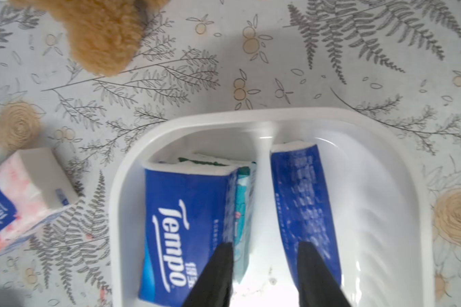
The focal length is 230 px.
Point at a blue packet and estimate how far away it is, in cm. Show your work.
Pixel: (305, 216)
Edge pixels: (278, 219), (331, 210)
Size in pixels = sqrt((331 - 278)^2 + (219 - 210)^2) = 54 px
Real size ≈ 3.0 cm
Distance = focal length * real size / size in pixels = 230 * 3.0 / 54 = 12.8 cm
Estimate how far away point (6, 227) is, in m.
0.167
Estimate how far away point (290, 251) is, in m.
0.130
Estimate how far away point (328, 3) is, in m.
0.174
